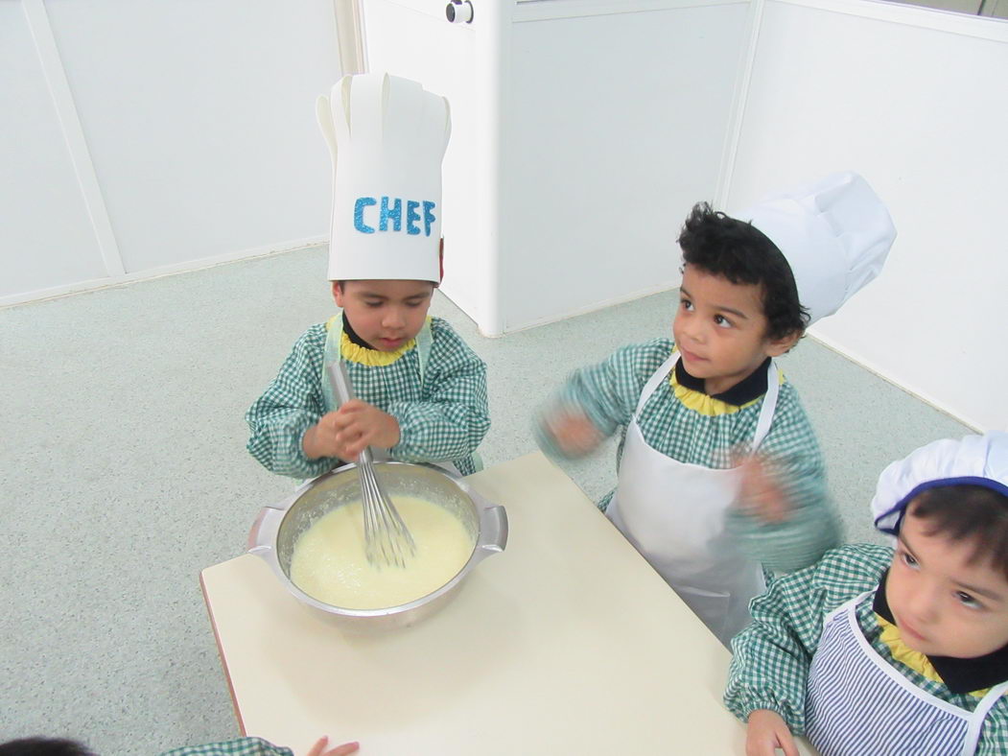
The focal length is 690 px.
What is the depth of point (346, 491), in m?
0.686
